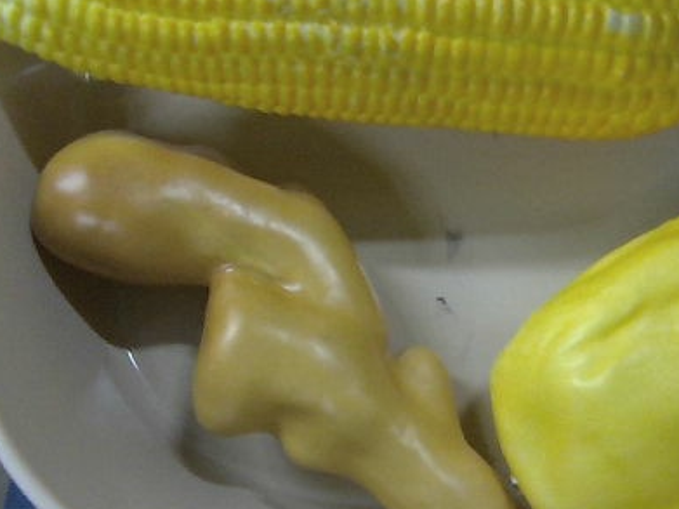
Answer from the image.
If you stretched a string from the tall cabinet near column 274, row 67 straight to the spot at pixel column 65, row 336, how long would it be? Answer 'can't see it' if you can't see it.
can't see it
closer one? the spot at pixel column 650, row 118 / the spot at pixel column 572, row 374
the spot at pixel column 572, row 374
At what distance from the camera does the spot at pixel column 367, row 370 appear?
roughly 17.5 cm
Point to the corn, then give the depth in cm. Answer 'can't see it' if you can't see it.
column 351, row 13, 17.5 cm
